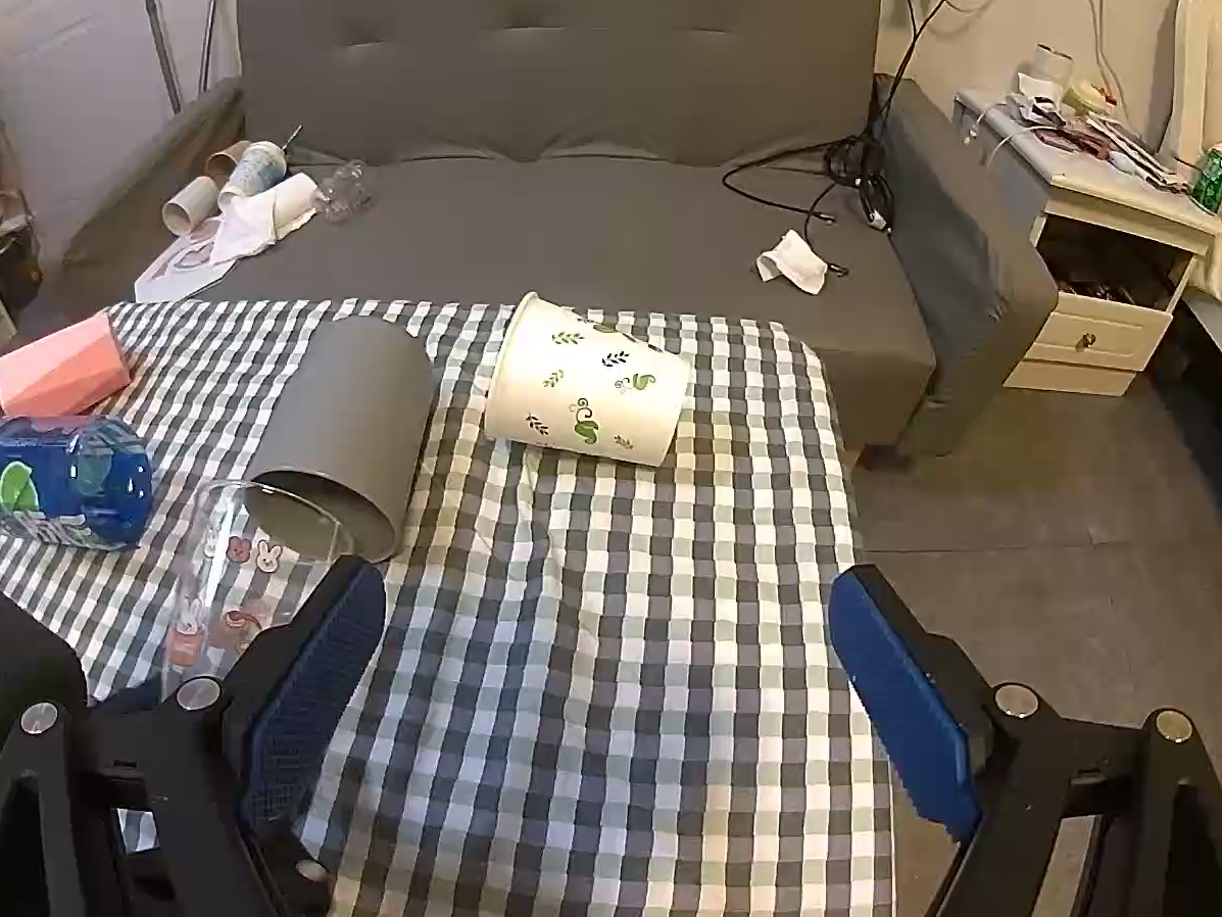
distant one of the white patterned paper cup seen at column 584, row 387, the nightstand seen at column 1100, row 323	The nightstand.
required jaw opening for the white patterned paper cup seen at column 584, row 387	0.080 m.
